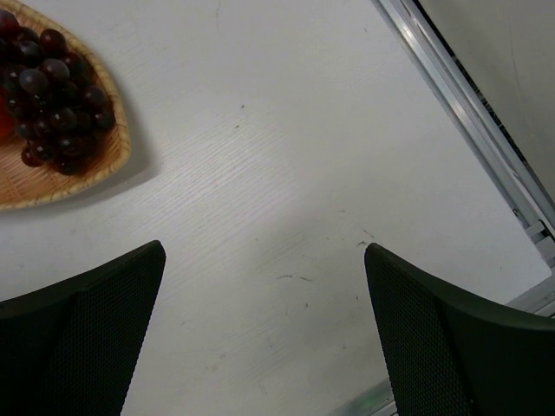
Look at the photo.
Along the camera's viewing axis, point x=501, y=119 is 0.352 meters out.
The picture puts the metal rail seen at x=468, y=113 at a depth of 0.344 meters.
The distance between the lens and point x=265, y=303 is 0.340 meters.
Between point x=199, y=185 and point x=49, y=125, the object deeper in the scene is point x=199, y=185.
